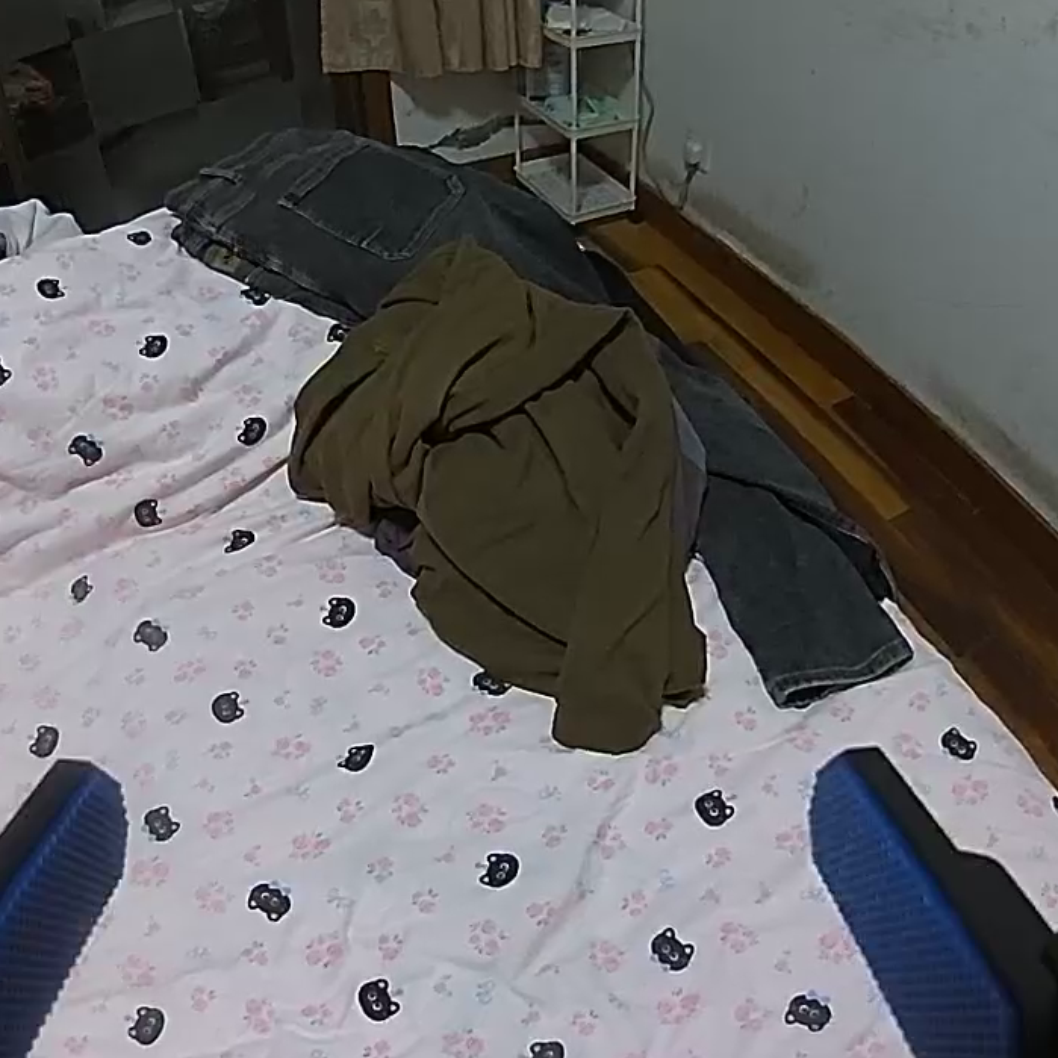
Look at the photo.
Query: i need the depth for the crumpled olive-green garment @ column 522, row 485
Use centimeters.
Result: Roughly 80.3 cm from the viewpoint.
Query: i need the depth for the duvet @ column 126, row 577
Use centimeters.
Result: Roughly 87.8 cm from the viewpoint.
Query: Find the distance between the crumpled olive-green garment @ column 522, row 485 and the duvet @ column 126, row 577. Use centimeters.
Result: Straight line: 40.4 cm.
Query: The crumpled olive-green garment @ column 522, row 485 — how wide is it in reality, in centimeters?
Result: Approximately 30.6 cm.
